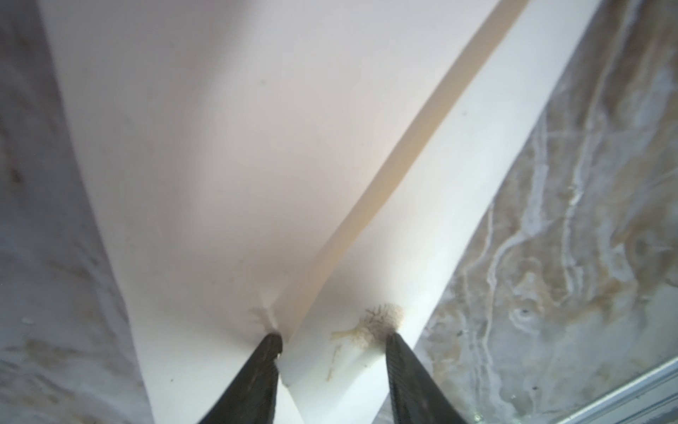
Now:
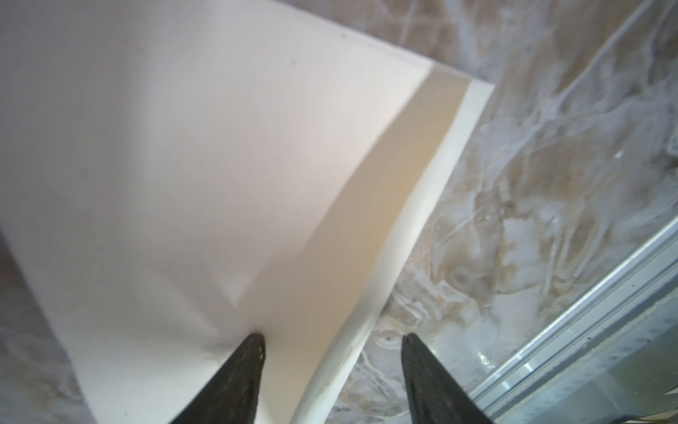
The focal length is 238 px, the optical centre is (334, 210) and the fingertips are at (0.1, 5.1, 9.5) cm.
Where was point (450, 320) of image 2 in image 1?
[597, 306]
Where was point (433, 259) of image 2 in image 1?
[629, 207]
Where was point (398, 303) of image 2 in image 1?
[560, 261]
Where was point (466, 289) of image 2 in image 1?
[637, 266]
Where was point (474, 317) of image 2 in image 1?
[624, 310]
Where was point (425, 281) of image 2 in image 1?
[603, 239]
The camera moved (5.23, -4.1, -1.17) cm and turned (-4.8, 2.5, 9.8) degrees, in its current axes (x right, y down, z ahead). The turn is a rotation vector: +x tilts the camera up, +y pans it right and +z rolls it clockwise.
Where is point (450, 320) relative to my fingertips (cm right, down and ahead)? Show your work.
Same point in image 1: (597, 306)
Lens distortion: small
Corrected for the turn = (597, 306) rotated by (4.8, -2.5, -9.8) degrees = (580, 238)
Disparity in x = 580 - 450 = 130 px
Pixels from centre = 580 - 334 = 246 px
Depth = (focal length * move right - pixels from centre * move ahead) / disparity = (238 * 5.23 - 246 * (-1.17)) / 130 = (1244.74 - (-287.82)) / 130 = 1532.56 / 130 = 11.8 cm
Right of the camera ≈ 5.8 cm
Down from the camera ≈ 5.1 cm
From the fingertips = (right, down, depth) - fingertips = (5.8, 5.1, 11.8) - (0.1, 5.1, 9.5) = (5.7, 0.0, 2.3) cm
Between the fingers? no
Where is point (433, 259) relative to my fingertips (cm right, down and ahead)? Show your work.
Same point in image 1: (629, 207)
Lens distortion: small
Corrected for the turn = (629, 207) rotated by (4.8, -2.5, -9.8) degrees = (601, 140)
Disparity in x = 601 - 433 = 168 px
Pixels from centre = 601 - 334 = 267 px
Depth = (focal length * move right - pixels from centre * move ahead) / disparity = (238 * 5.23 - 267 * (-1.17)) / 168 = (1244.74 - (-312.39)) / 168 = 1557.13 / 168 = 9.3 cm
Right of the camera = (x - centre x) * depth / focal length = (433 - 334) * 9.3 / 238 = 3.9 cm
Down from the camera = (y - centre y) * depth / focal length = (259 - 210) * 9.3 / 238 = 1.9 cm
From the fingertips = (right, down, depth) - fingertips = (3.9, 1.9, 9.3) - (0.1, 5.1, 9.5) = (3.8, -3.2, -0.2) cm
Between the fingers? no
